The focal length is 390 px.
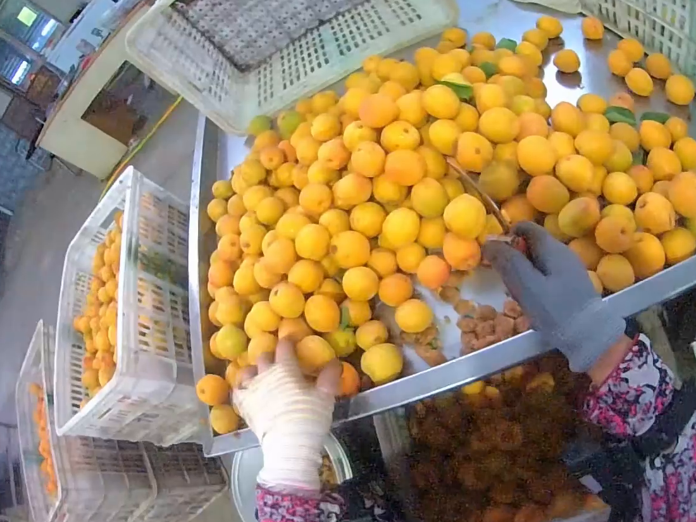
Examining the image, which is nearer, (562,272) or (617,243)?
(562,272)

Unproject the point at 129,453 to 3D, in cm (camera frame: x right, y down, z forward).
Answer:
(-52.4, 42.6, 71.8)

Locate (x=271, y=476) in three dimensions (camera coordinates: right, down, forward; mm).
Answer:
(-74, 193, 309)

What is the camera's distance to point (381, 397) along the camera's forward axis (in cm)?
37.3

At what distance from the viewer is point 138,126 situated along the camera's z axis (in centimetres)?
217.7

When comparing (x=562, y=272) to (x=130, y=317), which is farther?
(x=130, y=317)

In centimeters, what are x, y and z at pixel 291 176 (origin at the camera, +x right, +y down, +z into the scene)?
(-8.6, -12.8, 57.2)

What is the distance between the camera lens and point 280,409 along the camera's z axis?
342 millimetres

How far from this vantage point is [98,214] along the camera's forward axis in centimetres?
79.4

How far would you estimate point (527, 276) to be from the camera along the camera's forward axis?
247 mm

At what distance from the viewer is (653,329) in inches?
22.60

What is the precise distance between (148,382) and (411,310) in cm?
43.4

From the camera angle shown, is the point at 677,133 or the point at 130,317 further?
the point at 130,317

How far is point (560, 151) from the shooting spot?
370 millimetres

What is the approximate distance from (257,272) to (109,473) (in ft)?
2.06

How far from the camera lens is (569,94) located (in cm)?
47.0

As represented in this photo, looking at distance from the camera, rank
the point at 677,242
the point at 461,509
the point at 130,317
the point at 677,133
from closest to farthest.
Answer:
the point at 677,242
the point at 677,133
the point at 461,509
the point at 130,317

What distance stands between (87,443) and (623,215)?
3.416 feet

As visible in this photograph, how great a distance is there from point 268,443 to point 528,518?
1.198 ft

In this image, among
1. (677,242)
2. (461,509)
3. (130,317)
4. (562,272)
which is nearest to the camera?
(562,272)

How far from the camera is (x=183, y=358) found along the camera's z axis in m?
0.62

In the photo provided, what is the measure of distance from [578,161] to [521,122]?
7.9 centimetres

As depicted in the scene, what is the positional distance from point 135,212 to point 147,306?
0.637 feet
